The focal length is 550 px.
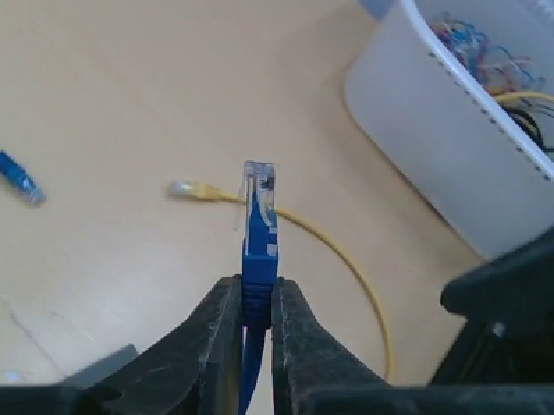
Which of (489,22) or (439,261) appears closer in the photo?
(439,261)

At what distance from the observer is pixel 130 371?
3.30 inches

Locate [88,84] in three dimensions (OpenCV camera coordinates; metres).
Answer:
(-0.161, -0.105, 0.467)

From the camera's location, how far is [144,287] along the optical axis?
399 mm

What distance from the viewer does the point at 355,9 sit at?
2.420 feet

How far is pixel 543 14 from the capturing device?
0.642 meters

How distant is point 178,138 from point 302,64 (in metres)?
0.205

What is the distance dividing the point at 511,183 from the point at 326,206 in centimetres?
17.5

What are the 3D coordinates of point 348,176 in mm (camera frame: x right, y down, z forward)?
(74, -32, 564)

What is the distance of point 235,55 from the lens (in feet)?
1.887

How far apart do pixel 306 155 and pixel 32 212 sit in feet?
0.875

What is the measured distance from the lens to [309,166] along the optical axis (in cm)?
54.4

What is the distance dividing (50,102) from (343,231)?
11.03 inches

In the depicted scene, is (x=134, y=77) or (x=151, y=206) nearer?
(x=151, y=206)

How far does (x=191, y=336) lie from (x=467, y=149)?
1.559ft

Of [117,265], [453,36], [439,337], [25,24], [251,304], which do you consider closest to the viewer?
[251,304]

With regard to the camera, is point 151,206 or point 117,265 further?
point 151,206

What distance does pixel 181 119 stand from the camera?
0.497 metres

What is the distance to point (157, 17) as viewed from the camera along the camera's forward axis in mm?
548

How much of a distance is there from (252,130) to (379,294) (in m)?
0.198

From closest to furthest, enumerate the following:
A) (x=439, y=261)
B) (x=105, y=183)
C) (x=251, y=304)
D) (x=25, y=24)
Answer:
(x=251, y=304), (x=105, y=183), (x=25, y=24), (x=439, y=261)

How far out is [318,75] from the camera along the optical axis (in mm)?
623

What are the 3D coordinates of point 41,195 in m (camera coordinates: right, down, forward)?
(-0.172, -0.008, 0.397)
